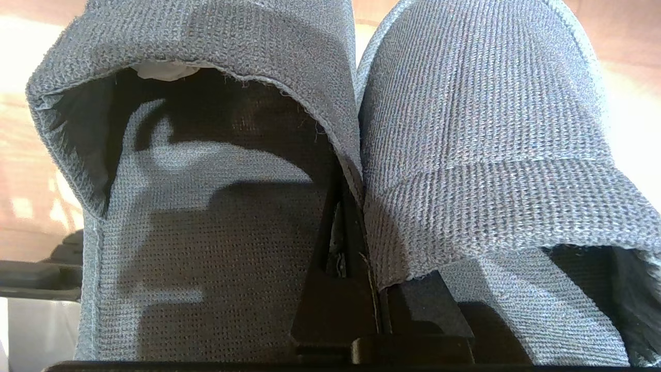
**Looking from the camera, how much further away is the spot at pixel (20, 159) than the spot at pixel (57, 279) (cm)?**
18.2

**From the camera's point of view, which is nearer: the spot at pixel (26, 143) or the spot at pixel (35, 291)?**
spot at pixel (35, 291)

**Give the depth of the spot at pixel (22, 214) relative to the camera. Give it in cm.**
52.0

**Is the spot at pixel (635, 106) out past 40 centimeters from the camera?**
Yes.

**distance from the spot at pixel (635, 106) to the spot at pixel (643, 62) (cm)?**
6.3

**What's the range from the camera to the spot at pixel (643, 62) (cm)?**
49.0

